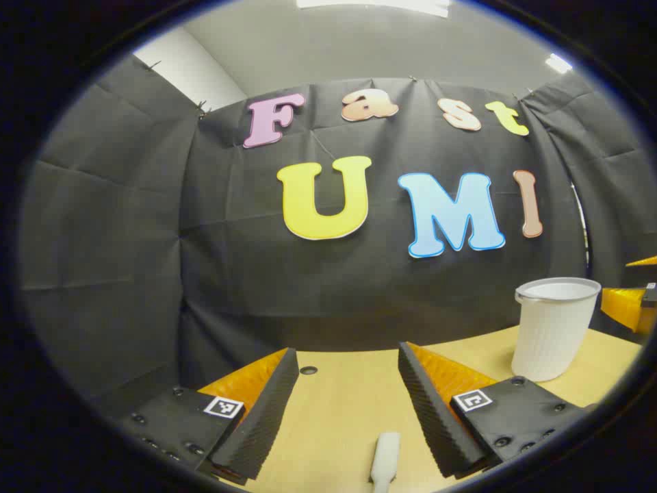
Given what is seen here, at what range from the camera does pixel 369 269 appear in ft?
2.220

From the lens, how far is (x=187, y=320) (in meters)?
0.722

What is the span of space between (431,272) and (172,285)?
960mm

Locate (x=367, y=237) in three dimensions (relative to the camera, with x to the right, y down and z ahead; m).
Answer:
(0.125, -0.031, 0.683)

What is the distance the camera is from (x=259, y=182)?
2.493 feet

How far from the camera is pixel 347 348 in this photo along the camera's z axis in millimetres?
674

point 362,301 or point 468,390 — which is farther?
point 362,301

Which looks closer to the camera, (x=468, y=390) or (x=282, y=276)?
(x=468, y=390)

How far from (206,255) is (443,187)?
93.3cm

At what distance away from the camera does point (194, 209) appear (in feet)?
2.551

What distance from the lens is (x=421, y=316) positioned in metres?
0.648

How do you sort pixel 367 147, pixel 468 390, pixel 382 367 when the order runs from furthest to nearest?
pixel 367 147 > pixel 382 367 > pixel 468 390

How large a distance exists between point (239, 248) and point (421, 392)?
0.754 metres

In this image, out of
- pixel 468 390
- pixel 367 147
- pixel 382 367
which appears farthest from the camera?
pixel 367 147

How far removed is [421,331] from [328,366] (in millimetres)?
341

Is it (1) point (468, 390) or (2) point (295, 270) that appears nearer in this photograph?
(1) point (468, 390)

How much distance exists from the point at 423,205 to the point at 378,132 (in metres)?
0.387

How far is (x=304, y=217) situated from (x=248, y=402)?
677mm

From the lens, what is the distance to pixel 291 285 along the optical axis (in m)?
0.701

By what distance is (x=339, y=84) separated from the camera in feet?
2.670

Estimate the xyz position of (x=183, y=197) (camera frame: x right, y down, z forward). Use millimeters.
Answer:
(-661, -250, 799)

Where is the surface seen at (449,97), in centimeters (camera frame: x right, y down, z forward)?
(58.6, -85.2, 70.2)

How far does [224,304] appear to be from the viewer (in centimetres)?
72.4
